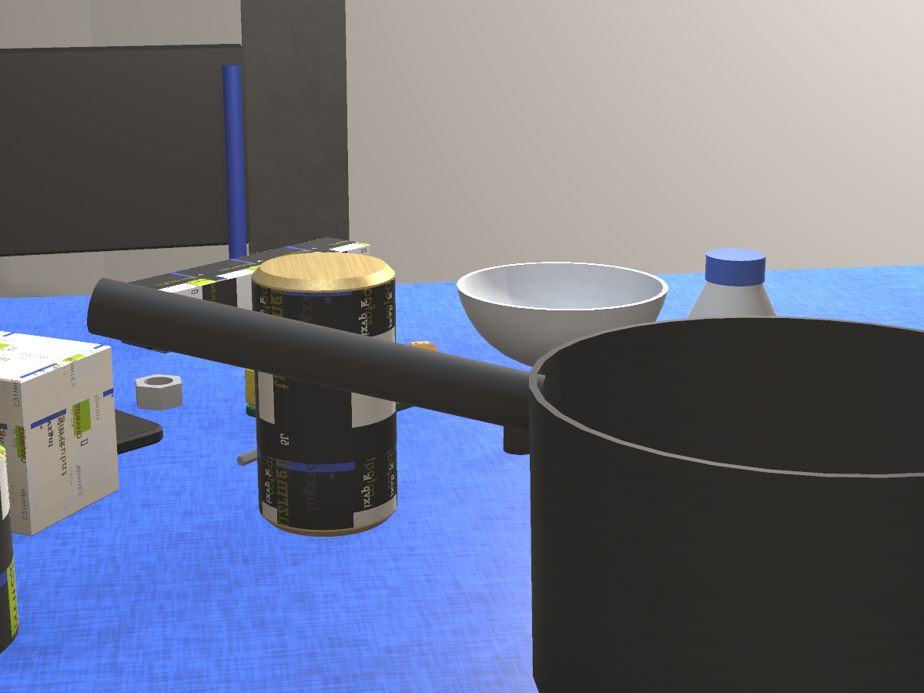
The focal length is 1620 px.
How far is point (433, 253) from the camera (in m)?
3.843
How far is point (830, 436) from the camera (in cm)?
69.0
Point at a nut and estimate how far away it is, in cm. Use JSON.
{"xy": [159, 392], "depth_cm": 93.4}
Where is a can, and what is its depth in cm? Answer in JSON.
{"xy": [319, 427], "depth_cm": 73.3}
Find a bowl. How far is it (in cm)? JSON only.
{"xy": [555, 291], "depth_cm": 109.6}
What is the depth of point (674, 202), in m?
3.506
